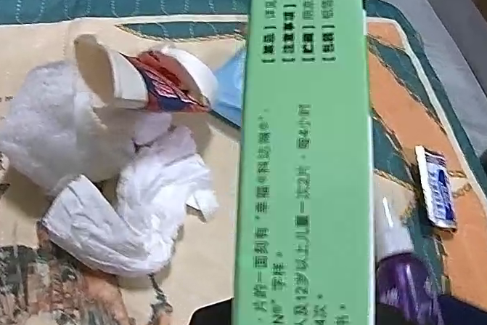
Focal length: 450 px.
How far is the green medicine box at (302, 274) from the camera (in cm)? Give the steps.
True size ≈ 1.8 cm
Opposite edges: (235, 273), (374, 277)
Apparent size = √((374 - 235)² + (277 - 273)²) = 139 px
Distance from the camera = focal length × true size / apparent size = 450 × 1.8 / 139 = 5.8 cm
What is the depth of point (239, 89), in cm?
26.2
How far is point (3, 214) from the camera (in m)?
0.197
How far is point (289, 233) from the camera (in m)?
0.058
